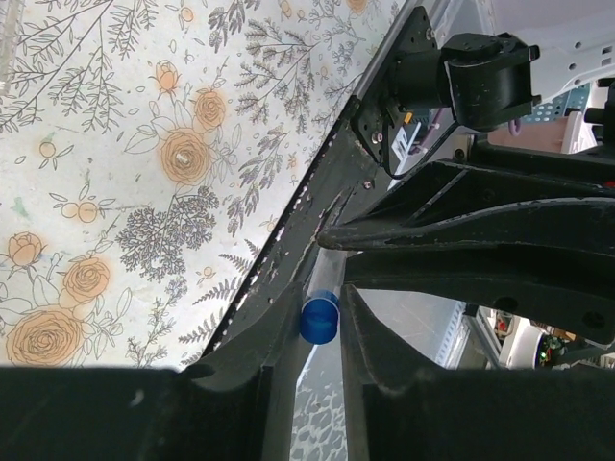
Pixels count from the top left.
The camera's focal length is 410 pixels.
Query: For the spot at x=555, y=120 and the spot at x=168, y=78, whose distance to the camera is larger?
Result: The spot at x=555, y=120.
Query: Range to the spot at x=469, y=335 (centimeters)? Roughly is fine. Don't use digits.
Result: Eighty-three centimetres.
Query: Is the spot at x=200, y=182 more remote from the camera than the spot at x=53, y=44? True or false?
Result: True.
